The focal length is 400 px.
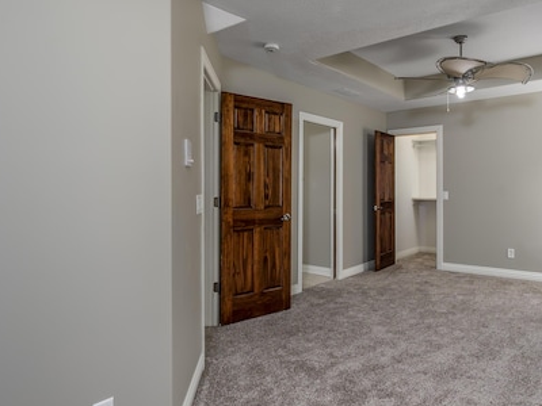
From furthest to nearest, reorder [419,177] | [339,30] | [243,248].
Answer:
[419,177] > [243,248] > [339,30]

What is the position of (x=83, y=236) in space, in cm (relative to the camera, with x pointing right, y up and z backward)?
(-67, -12, -157)

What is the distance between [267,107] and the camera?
380cm

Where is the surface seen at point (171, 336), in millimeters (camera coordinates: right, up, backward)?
(-423, -584, -1855)

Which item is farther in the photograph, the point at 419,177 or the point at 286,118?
the point at 419,177

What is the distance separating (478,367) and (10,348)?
2496 millimetres

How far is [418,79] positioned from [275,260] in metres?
3.17

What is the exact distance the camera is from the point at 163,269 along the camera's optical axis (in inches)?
70.8

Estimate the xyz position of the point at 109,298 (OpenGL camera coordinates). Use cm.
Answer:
(-61, -36, -164)

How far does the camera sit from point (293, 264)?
4485 mm

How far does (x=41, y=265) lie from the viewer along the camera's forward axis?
1491 millimetres

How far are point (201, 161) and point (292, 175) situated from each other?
1.85 m

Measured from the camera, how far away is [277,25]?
9.83ft

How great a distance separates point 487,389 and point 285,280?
2105mm

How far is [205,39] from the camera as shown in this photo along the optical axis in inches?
111

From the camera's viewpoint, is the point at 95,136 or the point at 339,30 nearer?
the point at 95,136

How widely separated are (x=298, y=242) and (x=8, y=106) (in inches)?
134

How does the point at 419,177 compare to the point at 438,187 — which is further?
the point at 419,177

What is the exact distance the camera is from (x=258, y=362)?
2.77 metres

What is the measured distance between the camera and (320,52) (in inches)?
138

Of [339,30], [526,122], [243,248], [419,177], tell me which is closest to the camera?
[339,30]

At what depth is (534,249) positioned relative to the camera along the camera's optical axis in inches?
182

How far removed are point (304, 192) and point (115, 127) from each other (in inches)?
165
